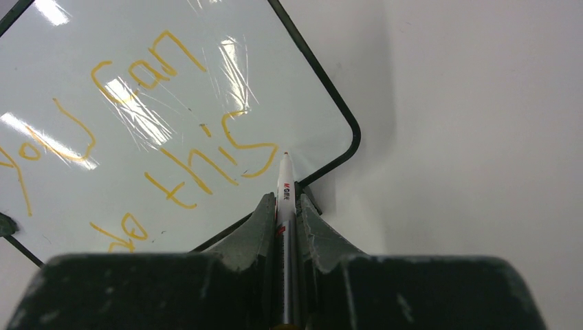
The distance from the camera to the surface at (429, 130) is 9.2 inches.
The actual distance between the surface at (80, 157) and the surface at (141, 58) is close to 3.7 inches.
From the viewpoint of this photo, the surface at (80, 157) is 8.8 inches away.
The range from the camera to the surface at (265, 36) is 7.5 inches.
